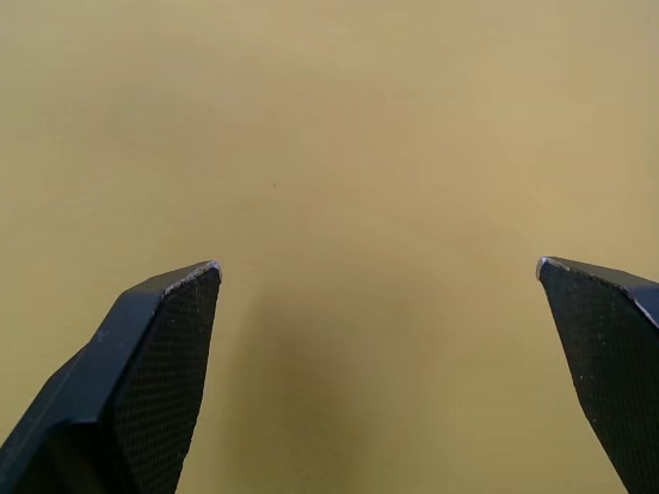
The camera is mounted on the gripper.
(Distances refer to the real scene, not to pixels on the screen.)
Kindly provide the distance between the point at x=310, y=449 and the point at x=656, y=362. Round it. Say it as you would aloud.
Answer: six centimetres
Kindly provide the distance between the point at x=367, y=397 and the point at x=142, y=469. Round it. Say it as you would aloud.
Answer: five centimetres
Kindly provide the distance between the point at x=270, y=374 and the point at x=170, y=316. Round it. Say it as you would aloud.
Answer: three centimetres
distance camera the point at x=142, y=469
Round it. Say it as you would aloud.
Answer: six centimetres
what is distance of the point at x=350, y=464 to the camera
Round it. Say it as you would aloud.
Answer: nine centimetres
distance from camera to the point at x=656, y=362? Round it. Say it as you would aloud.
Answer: six centimetres
